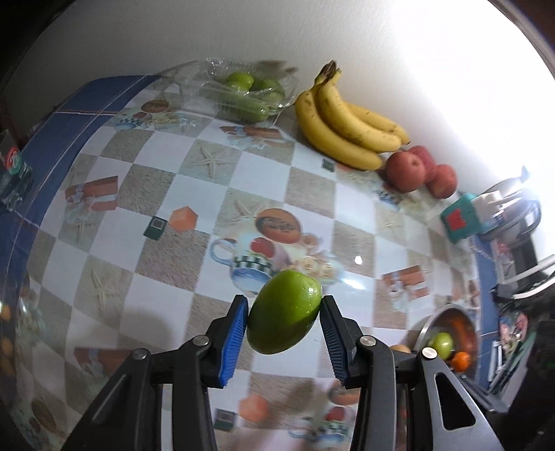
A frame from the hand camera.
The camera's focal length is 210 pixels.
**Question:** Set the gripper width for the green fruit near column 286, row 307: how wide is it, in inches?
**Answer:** 1.4 in

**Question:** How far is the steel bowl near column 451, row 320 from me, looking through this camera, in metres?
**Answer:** 0.254 m

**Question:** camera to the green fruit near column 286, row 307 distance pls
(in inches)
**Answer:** 4.2 in

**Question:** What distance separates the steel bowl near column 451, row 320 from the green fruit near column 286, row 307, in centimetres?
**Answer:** 33.2 cm

